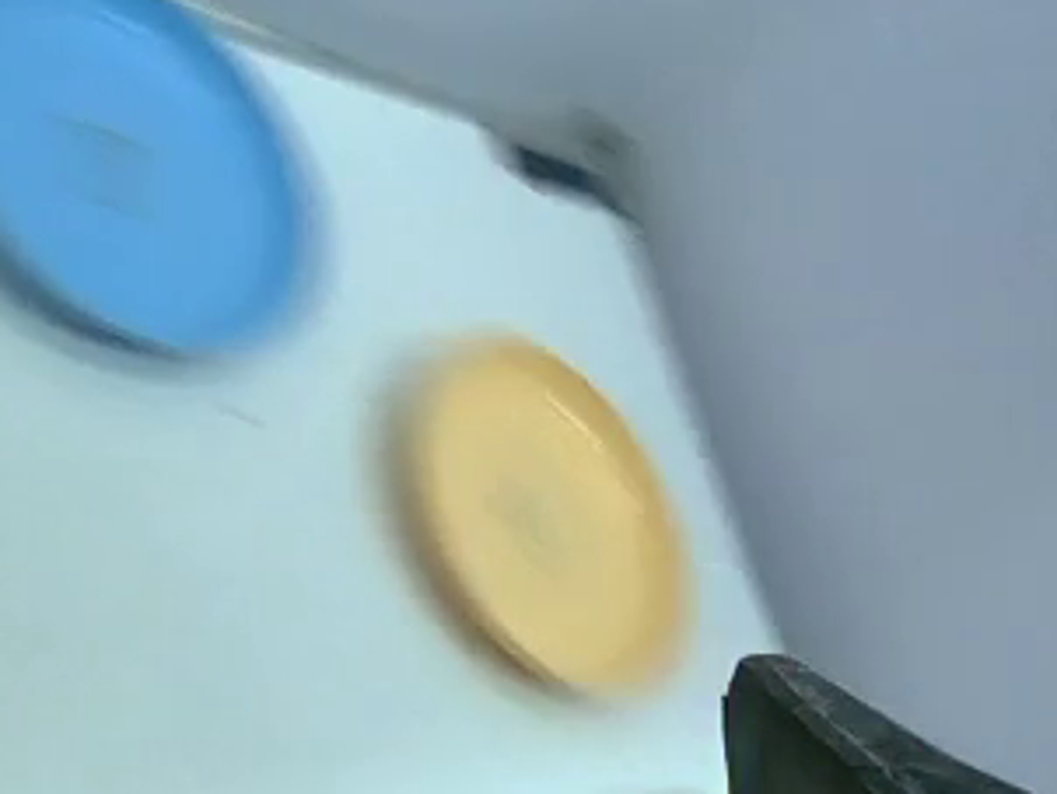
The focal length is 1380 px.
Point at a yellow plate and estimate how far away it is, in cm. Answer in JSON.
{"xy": [540, 505], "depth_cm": 74.5}
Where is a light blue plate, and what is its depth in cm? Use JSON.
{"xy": [113, 162], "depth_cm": 61.9}
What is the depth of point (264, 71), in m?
0.733
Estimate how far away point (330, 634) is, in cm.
60.4
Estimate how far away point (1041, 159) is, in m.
0.802
